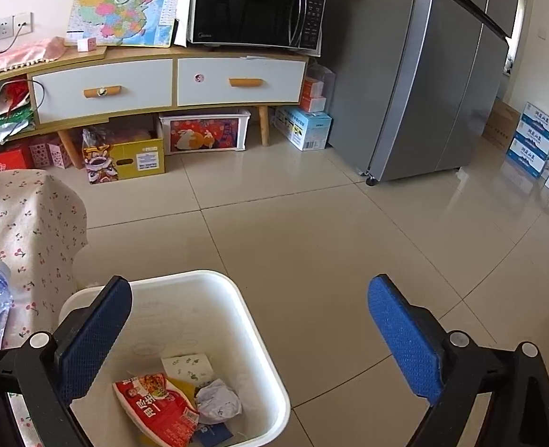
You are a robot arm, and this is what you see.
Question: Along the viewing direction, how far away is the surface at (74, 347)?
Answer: About 6.2 cm.

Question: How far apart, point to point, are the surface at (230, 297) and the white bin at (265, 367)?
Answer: About 9.9 cm.

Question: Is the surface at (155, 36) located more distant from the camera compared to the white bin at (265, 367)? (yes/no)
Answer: Yes.

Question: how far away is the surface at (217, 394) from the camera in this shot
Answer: About 40.8 cm.

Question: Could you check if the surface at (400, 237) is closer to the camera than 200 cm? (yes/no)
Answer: Yes.

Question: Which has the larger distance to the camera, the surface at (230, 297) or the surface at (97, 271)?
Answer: The surface at (97, 271).

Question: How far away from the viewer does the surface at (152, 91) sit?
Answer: About 80.2 cm.

